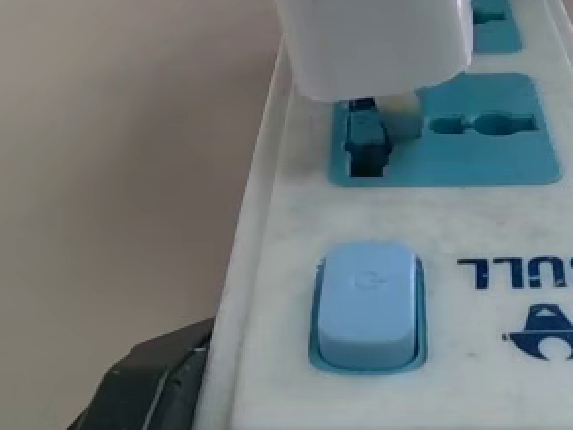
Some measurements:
Operator: Tap the blue switch on its right side, camera view. Does the blue switch end up closer or farther, relative to the power strip?
(A) closer
(B) farther
Robot: B
Operator: After a left-right mirror of this image, would the power strip sit in the right or left half?
(A) left
(B) right
Robot: A
